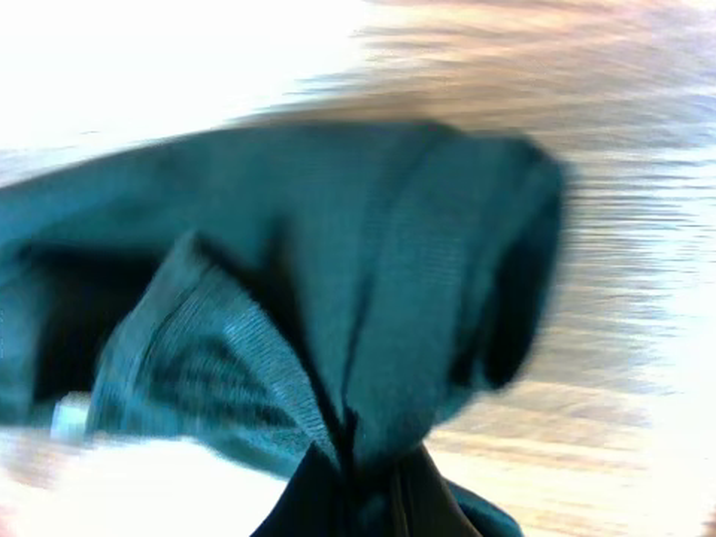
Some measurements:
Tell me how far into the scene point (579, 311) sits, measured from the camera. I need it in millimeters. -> Approx. 121 mm
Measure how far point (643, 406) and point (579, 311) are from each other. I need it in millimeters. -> Approx. 37 mm
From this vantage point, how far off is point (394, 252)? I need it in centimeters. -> Approx. 12.3 cm
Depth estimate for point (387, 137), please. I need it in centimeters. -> Approx. 11.1 cm
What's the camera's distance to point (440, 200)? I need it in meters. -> Approx. 0.114 m
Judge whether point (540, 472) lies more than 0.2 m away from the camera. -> No
